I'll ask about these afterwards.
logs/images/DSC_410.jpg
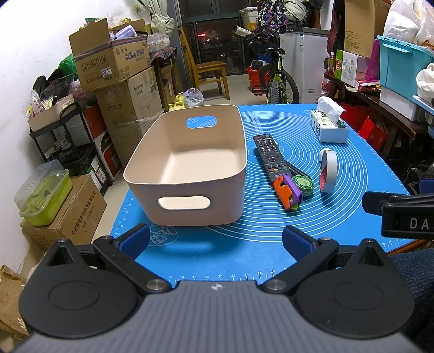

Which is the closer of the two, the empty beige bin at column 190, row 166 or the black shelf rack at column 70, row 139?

empty beige bin

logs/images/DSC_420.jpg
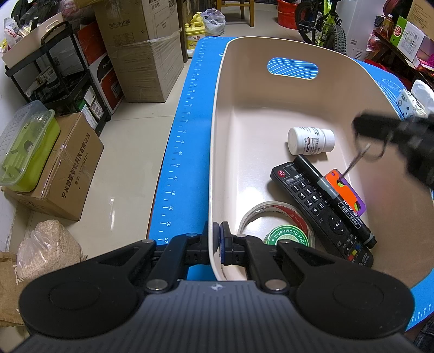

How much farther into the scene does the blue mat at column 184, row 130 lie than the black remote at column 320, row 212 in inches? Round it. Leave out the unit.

4

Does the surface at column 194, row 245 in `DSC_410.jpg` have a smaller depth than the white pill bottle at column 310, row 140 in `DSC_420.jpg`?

No.

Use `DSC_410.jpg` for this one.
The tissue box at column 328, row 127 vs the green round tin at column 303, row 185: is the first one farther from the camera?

Yes.

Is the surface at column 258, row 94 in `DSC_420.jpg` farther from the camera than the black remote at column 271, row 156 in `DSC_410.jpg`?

No.

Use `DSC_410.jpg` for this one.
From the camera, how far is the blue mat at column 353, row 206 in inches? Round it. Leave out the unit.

13

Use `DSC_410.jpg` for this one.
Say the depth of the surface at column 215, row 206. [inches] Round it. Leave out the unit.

12

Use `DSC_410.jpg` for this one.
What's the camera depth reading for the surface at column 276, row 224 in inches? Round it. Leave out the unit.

14

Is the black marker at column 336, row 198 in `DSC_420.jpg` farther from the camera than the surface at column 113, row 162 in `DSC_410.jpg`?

No.

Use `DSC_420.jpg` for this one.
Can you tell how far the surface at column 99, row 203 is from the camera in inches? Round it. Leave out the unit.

29

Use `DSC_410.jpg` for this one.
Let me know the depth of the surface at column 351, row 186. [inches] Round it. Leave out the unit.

15

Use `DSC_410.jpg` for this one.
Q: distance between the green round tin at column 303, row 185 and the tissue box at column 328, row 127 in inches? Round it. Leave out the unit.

10

